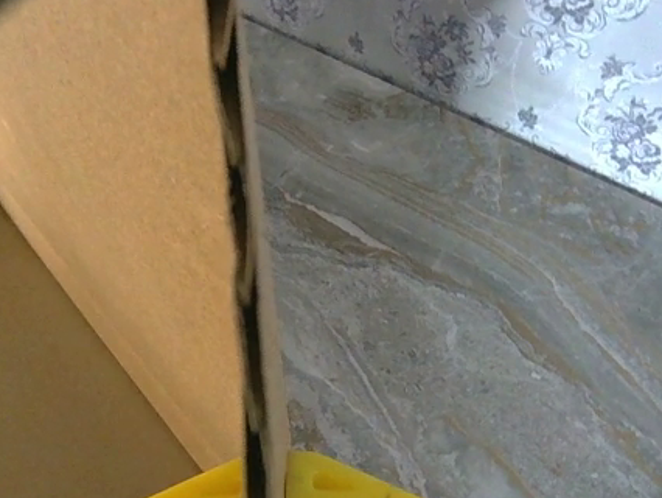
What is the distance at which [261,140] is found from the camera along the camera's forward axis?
0.359 m

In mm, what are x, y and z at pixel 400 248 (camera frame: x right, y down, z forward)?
(35, 0, 315)

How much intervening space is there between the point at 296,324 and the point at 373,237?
6.5cm

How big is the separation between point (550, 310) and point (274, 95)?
20.5cm

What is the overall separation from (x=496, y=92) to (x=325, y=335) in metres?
0.173

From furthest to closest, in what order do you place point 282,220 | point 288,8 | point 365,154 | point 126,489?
point 288,8, point 365,154, point 282,220, point 126,489

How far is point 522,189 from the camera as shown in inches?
13.35

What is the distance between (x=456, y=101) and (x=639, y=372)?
182 mm

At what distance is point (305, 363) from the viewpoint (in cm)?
27.7

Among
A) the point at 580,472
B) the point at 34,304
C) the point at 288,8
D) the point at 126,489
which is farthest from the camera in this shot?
the point at 288,8

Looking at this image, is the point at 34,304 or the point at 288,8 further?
the point at 288,8

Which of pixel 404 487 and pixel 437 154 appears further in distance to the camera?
pixel 437 154

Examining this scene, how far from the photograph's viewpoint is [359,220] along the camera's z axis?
12.79 inches

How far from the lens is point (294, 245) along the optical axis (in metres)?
0.315

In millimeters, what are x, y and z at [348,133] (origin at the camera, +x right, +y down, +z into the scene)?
(10, -68, 363)

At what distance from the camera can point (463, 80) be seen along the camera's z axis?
360mm

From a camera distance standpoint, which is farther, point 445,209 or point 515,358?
point 445,209

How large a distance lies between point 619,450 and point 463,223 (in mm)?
127

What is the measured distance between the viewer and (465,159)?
0.351 metres

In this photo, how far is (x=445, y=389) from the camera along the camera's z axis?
27.1cm

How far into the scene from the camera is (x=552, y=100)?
33.5 cm

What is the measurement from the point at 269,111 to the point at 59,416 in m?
0.216

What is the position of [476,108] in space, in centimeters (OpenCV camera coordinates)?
(8.5, -8.3, 36.7)
